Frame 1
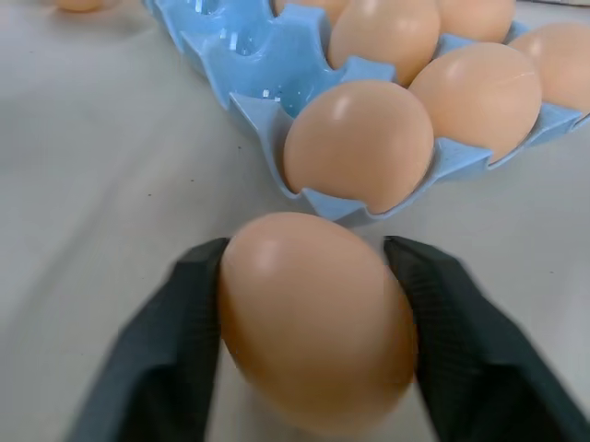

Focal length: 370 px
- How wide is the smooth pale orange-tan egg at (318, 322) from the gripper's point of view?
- 2.0 in.
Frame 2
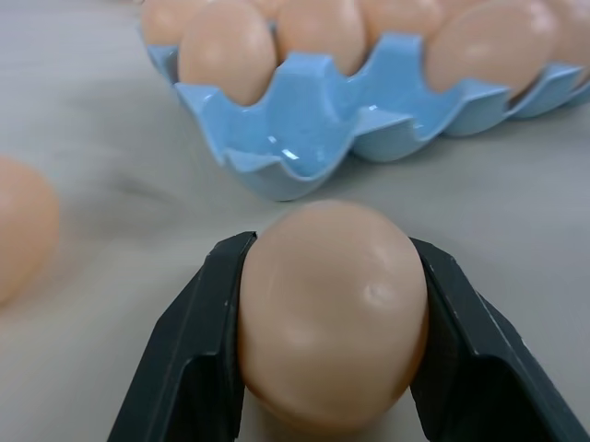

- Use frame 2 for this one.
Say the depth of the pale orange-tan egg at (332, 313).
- 2.5 in.
